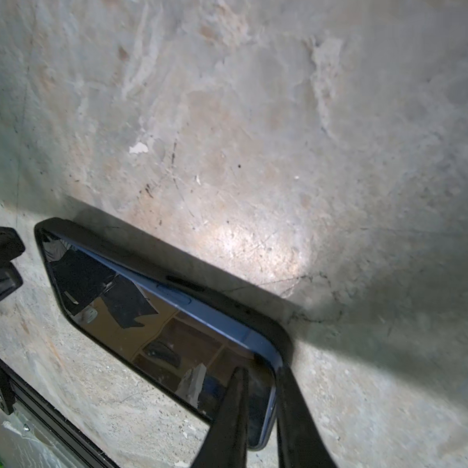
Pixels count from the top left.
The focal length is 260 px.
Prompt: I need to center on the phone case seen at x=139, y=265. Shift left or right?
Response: Left.

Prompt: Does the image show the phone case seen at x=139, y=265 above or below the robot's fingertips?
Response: The phone case seen at x=139, y=265 appears above the robot's fingertips in the image.

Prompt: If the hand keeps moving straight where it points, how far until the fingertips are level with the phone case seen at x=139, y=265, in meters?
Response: About 0.044 meters along the axis.

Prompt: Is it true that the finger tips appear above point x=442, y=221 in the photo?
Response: No.

